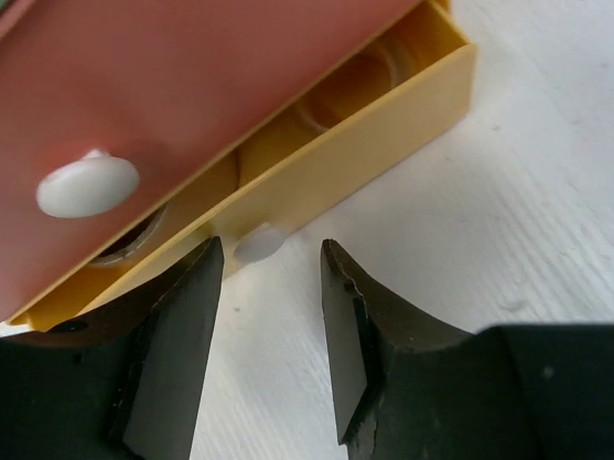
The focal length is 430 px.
object length the white knob at pixel 92,184 (centimetres): 2.1
less depth (the white knob at pixel 92,184 vs the yellow drawer): white knob
